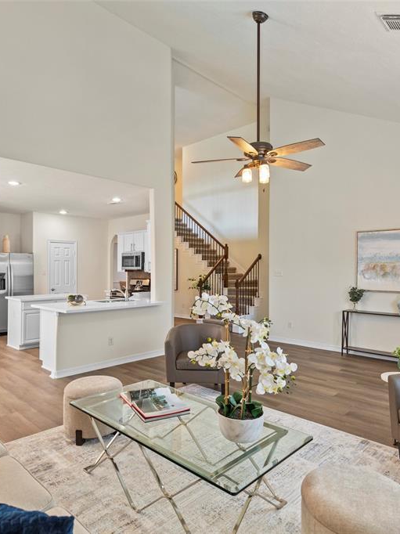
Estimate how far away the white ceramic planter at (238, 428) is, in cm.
205.1
